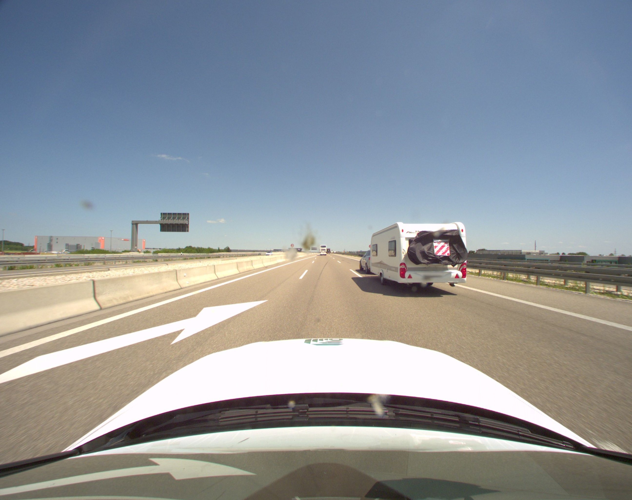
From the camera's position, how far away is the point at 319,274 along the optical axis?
1524 cm

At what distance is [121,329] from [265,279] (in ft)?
26.8

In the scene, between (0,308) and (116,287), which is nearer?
(0,308)

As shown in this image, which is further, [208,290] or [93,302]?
[208,290]

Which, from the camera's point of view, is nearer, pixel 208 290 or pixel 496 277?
pixel 208 290

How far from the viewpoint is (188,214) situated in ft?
161

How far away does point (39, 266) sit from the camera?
2106 cm

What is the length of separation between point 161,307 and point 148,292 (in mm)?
2248

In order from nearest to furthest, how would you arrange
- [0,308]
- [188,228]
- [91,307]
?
[0,308] → [91,307] → [188,228]

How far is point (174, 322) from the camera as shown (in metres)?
5.13

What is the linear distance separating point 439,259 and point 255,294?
19.6ft

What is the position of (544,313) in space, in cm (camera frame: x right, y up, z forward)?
(537, -154, 567)

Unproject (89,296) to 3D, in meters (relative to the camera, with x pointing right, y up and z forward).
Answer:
(-6.05, -1.23, 6.19)

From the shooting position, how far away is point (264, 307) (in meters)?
6.44

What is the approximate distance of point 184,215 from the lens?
161 ft

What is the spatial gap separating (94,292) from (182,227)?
1924 inches

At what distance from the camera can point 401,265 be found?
789 centimetres

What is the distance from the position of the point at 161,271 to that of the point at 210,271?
305cm

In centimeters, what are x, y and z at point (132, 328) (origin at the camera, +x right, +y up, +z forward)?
(-378, -158, 474)

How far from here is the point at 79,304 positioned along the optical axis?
19.3ft

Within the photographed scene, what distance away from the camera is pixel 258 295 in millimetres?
8071

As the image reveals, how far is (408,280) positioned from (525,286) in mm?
6666

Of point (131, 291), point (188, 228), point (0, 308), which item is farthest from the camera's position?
point (188, 228)
